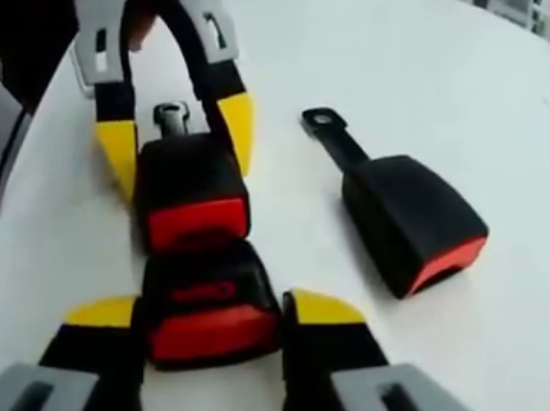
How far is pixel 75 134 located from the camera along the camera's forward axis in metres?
0.221

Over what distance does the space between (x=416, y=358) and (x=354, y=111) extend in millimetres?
194

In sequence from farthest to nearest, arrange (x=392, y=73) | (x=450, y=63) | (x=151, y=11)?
1. (x=450, y=63)
2. (x=392, y=73)
3. (x=151, y=11)

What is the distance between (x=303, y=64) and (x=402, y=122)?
0.446 ft

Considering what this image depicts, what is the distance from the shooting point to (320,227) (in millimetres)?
168

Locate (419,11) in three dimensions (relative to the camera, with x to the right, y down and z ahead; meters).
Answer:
(0.358, -0.411, 0.583)

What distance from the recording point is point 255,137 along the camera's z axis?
0.727 feet

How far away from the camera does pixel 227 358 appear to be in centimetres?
10.9

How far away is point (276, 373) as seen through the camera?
0.115 meters

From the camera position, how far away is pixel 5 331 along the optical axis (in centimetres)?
10.6

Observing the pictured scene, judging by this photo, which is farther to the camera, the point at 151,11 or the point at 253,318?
the point at 151,11

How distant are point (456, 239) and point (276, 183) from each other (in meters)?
0.107

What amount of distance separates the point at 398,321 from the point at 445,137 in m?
0.165

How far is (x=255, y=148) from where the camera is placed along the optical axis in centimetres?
21.3

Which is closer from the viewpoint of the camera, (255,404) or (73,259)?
(255,404)

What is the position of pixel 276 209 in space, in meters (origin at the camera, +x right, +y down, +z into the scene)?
(0.001, 0.002, 0.176)

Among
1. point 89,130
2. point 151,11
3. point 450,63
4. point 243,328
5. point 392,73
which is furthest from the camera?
point 450,63

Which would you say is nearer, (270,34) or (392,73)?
(392,73)

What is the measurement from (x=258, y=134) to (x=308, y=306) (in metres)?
0.149

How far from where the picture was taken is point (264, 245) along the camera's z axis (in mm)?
158

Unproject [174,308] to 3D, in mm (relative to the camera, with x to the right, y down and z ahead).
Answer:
(-32, 36, 101)

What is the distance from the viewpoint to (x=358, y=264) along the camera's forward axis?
15.2cm
